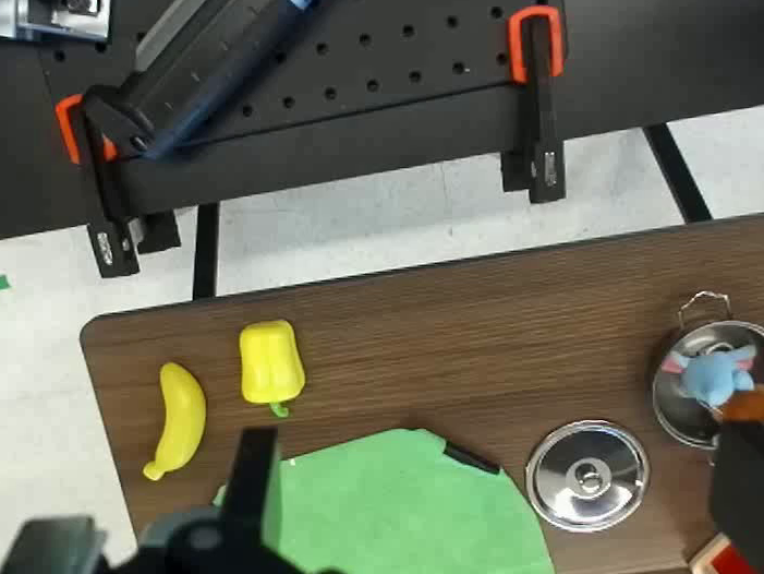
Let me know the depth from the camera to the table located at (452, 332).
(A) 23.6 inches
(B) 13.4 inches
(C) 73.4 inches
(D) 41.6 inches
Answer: (A) 23.6 inches
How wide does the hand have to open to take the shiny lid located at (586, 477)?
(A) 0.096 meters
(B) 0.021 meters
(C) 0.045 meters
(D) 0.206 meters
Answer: (A) 0.096 meters
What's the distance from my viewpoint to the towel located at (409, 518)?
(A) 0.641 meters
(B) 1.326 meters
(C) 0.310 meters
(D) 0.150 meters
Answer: (A) 0.641 meters
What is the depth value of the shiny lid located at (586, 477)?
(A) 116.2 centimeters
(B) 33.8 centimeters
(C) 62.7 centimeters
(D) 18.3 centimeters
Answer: (C) 62.7 centimeters
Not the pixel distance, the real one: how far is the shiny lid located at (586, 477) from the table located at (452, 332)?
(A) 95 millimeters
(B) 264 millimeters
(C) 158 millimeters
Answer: (C) 158 millimeters
